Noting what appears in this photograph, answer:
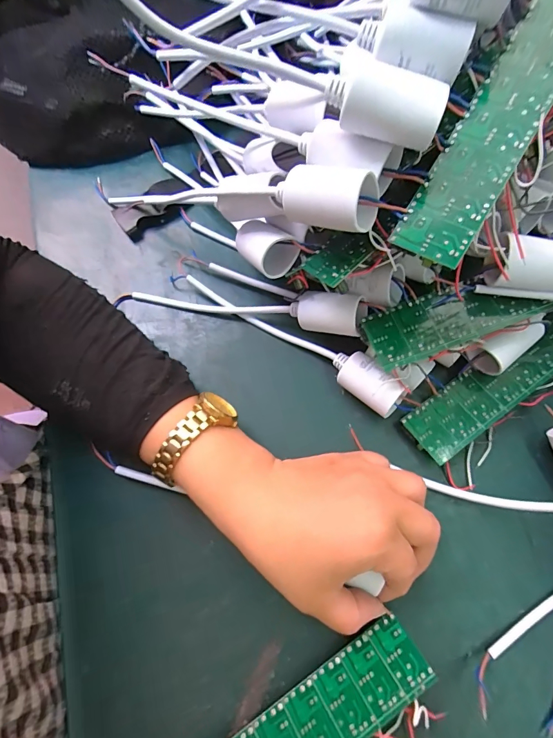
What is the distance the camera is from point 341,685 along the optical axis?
22.1 cm

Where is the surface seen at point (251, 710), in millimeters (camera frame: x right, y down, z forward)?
(-15, 201, 228)

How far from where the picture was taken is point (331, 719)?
215 mm

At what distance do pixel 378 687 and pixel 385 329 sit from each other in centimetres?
20.5

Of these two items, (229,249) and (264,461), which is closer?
(264,461)

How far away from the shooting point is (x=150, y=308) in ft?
1.025

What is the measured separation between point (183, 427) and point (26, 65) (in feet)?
1.126

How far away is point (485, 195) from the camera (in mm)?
183

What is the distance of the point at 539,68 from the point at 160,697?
396mm

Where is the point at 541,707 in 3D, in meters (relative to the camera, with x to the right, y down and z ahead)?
(0.154, 0.197, 0.226)

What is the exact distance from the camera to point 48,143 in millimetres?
350

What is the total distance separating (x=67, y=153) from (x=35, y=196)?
0.050 m

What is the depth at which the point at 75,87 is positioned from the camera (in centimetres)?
32.1

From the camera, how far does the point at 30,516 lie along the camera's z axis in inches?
9.52

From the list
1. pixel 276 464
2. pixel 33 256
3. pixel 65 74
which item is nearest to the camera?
pixel 276 464

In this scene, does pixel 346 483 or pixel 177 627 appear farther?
pixel 177 627

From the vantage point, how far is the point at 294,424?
280 millimetres

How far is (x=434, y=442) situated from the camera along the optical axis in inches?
10.16

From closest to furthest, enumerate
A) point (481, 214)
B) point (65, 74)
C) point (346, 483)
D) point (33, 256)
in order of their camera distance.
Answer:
point (481, 214) → point (346, 483) → point (33, 256) → point (65, 74)

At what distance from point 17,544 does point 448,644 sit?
0.262 meters

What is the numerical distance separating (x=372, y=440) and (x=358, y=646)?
0.405ft

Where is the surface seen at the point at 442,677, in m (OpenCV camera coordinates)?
(0.100, 0.185, 0.233)

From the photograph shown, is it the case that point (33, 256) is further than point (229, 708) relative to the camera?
Yes
